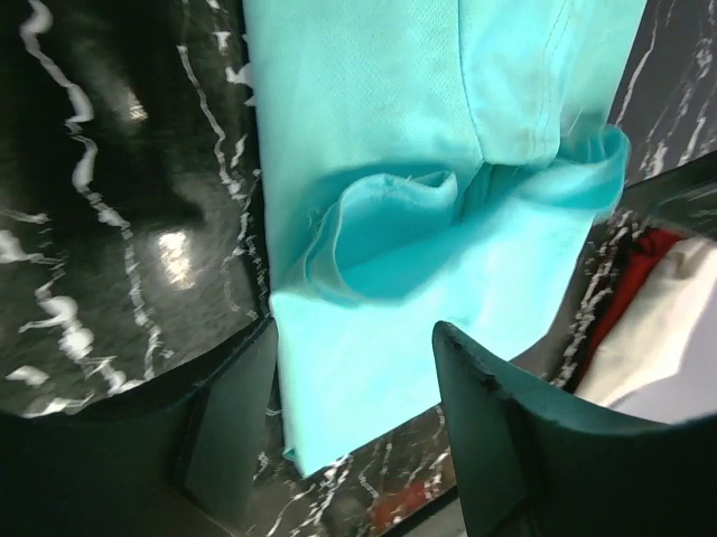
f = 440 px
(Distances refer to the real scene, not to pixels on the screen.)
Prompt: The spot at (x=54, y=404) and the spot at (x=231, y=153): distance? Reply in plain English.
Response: 120 mm

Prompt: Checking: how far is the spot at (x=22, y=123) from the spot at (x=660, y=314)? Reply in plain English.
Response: That's roughly 494 mm.

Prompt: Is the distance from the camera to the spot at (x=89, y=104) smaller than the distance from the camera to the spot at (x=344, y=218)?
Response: yep

